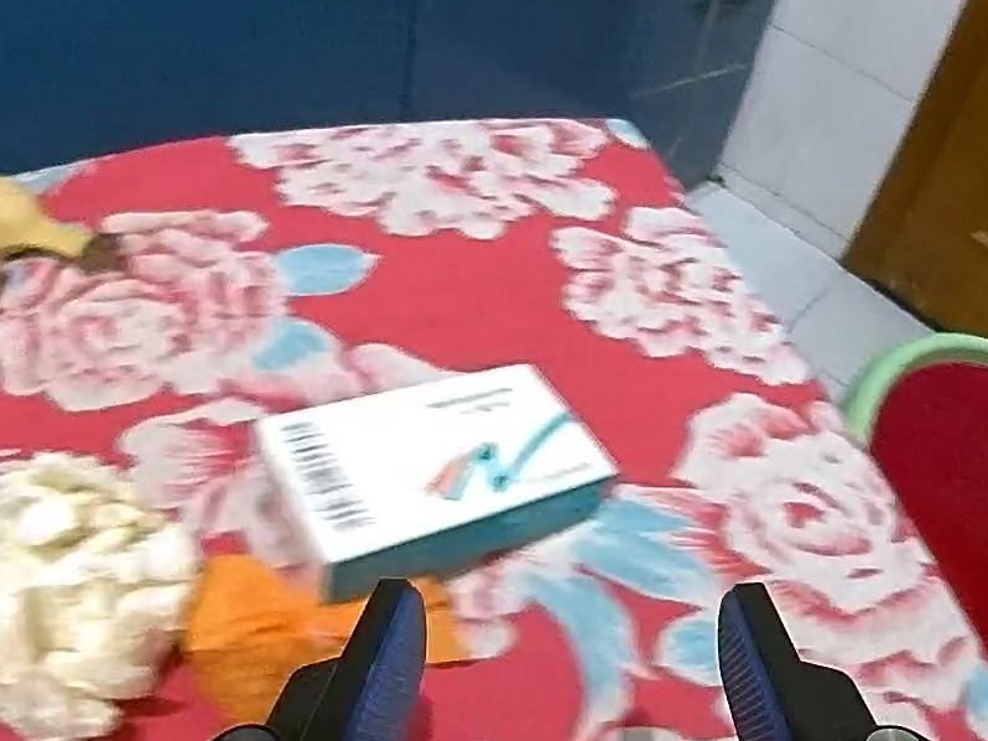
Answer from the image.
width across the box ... 5 cm.
